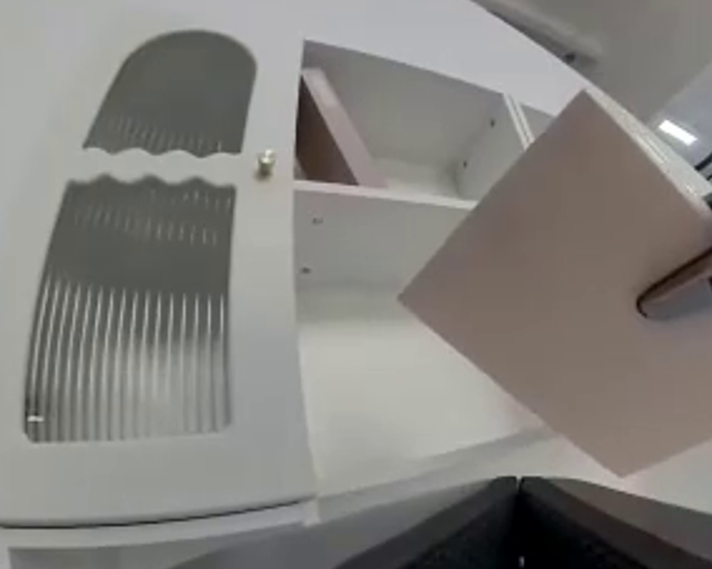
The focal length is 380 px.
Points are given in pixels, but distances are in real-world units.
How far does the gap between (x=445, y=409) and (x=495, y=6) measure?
4.822 m

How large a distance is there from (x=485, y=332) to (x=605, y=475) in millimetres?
556

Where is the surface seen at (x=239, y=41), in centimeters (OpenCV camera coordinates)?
(-18.6, -33.1, 51.9)

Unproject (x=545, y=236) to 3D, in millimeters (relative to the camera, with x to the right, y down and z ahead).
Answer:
(127, -35, 237)

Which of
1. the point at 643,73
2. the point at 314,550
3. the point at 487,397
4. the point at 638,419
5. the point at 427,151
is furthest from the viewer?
the point at 643,73

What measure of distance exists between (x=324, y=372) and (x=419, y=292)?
31.2cm

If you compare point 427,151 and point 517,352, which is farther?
point 427,151

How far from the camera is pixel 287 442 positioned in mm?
309

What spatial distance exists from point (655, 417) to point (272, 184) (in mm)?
445

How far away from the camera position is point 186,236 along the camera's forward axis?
378 millimetres

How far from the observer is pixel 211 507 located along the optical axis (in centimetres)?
27.8

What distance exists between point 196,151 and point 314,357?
32.0 centimetres

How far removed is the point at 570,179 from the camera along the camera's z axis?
0.683 feet

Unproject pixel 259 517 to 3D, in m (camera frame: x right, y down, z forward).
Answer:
(-0.087, 0.176, 0.288)

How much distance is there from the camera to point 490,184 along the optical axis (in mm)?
701

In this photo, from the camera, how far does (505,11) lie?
3.698 metres

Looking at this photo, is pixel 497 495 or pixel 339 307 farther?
pixel 339 307

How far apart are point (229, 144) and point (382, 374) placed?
0.381 metres

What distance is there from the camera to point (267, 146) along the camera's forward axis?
1.449 ft

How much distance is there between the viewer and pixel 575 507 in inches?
2.80

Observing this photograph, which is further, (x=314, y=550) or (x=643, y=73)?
(x=643, y=73)

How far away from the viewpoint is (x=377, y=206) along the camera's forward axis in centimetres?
47.4

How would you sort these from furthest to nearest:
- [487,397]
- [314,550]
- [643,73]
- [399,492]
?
[643,73] → [487,397] → [399,492] → [314,550]
